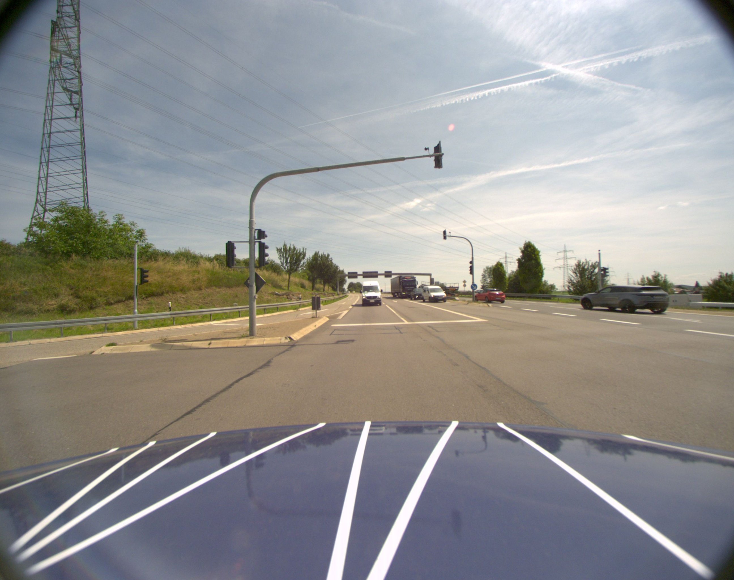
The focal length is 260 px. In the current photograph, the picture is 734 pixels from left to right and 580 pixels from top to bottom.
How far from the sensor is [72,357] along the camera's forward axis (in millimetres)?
7636

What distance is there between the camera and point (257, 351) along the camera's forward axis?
24.2ft

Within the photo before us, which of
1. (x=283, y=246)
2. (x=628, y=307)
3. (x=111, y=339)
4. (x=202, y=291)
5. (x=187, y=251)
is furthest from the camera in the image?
(x=283, y=246)

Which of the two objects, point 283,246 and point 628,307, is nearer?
point 628,307

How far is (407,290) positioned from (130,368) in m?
38.4

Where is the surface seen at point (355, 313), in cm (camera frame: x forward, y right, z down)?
(1876, -92, 152)

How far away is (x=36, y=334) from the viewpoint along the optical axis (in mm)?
12496

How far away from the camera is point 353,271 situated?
7972 centimetres

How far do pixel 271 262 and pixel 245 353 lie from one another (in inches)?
1316

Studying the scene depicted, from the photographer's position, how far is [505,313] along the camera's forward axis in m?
15.4

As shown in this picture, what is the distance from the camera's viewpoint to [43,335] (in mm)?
12427

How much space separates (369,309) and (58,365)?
17.1m

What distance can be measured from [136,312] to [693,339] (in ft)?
82.7

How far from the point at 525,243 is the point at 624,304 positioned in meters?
29.9

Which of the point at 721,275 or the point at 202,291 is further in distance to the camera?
the point at 721,275

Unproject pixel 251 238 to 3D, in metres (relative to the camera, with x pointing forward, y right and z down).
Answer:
(8.46, -3.83, -1.77)

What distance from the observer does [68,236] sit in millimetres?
20233

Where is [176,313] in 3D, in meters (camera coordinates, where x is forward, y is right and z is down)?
(14.42, -10.72, 1.18)

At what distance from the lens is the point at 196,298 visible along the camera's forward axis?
19.3 m

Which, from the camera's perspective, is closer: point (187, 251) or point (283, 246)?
point (187, 251)

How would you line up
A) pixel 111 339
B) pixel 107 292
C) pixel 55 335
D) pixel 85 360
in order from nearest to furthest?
pixel 85 360, pixel 111 339, pixel 55 335, pixel 107 292

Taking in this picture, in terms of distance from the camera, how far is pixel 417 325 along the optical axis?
464 inches

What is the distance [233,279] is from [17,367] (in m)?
18.2
